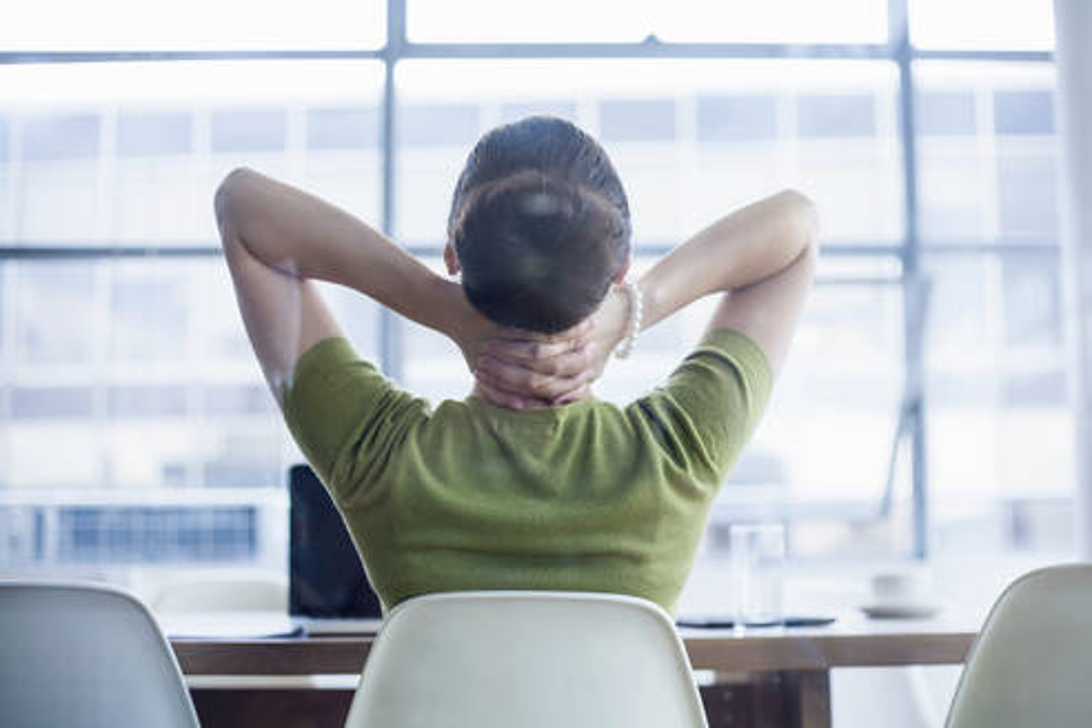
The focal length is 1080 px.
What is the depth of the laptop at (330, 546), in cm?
123.7
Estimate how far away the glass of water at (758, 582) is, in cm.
124.7
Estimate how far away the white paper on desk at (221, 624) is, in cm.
124.9
